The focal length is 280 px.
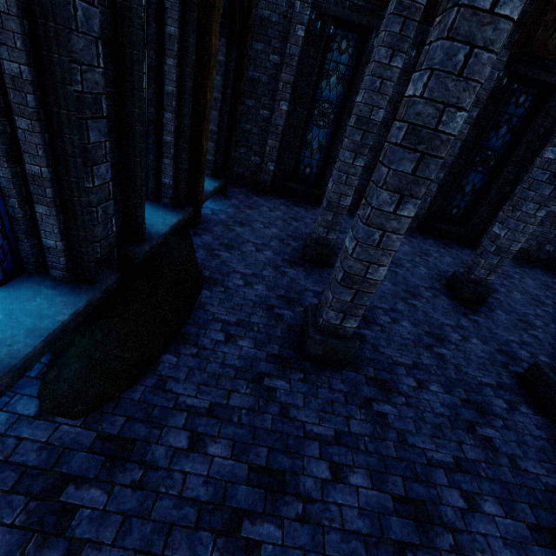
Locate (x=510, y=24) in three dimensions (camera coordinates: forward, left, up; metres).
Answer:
(2.16, -1.81, 1.97)

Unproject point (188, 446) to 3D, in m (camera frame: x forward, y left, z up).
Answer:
(2.79, 0.89, -1.69)

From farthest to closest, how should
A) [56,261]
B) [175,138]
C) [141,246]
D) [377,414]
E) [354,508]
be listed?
[175,138], [141,246], [377,414], [56,261], [354,508]

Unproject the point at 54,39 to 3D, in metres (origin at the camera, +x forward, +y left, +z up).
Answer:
(2.19, 1.76, 1.88)

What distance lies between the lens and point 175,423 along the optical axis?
294 cm

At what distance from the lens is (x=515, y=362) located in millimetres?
5348

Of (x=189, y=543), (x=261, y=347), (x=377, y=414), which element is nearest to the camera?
(x=189, y=543)

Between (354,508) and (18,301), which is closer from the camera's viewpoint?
(354,508)

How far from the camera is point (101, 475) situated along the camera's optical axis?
243 cm

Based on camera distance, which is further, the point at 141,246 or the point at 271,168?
the point at 271,168

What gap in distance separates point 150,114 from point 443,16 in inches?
180

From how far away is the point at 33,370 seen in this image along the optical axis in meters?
3.04

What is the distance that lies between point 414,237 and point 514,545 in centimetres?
932

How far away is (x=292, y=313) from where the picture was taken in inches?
195

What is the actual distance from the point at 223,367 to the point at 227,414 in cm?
66

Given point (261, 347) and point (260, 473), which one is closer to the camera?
point (260, 473)

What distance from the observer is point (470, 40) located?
221cm

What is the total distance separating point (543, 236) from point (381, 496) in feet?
42.1

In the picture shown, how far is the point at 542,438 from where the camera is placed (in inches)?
156

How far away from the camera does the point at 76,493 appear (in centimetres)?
229

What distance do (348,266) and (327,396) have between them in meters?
1.75

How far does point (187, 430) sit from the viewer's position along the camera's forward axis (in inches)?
114

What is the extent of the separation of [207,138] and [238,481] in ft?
19.7
